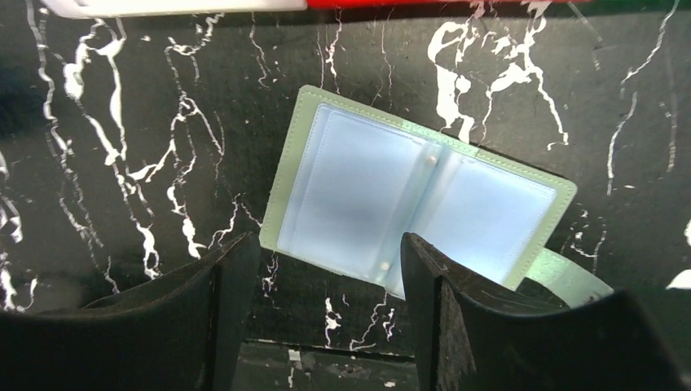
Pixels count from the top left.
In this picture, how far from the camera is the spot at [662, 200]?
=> 0.191 m
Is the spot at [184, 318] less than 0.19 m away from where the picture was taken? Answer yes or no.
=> yes
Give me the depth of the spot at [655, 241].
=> 0.200 m
